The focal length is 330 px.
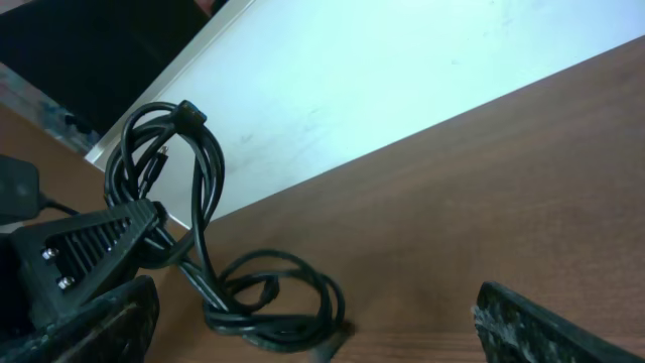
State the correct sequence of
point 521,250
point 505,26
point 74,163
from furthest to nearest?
point 74,163
point 505,26
point 521,250

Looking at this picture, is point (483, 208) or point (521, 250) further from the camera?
point (483, 208)

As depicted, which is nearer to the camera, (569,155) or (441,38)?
(569,155)

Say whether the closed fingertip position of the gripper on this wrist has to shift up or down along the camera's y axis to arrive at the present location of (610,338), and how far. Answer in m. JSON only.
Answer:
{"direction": "down", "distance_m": 0.099}

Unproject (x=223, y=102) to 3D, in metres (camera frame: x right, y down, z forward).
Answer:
(-0.205, -0.165, 0.694)

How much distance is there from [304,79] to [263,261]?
385mm

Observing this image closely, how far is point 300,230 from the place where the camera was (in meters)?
0.690

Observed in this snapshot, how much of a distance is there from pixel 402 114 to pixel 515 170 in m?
0.240

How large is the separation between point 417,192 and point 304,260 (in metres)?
0.242

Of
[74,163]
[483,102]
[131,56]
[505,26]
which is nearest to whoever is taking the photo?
[505,26]

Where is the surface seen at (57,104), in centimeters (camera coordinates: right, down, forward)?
(-76.0, -22.0, 94.0)

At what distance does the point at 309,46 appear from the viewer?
56.4 centimetres

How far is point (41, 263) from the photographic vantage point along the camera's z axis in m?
0.190

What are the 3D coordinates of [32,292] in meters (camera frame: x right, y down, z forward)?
(-0.163, 0.064, 0.185)

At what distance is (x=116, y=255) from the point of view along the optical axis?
0.200m

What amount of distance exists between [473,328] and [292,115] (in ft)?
1.619

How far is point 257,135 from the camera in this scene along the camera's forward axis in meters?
0.745

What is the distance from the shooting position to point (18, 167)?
0.236 m

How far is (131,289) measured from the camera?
8.2 centimetres

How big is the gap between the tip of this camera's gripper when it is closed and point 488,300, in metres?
0.047

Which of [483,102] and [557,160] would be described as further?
[483,102]

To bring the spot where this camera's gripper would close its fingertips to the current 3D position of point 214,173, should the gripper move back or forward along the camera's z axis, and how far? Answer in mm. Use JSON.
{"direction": "forward", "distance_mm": 112}

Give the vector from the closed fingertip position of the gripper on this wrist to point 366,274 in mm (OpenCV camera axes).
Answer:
(71, 109, 401)

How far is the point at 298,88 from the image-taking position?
628 millimetres

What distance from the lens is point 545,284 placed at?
1.085 ft

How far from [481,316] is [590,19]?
0.548 m

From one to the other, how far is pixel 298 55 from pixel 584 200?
465 mm
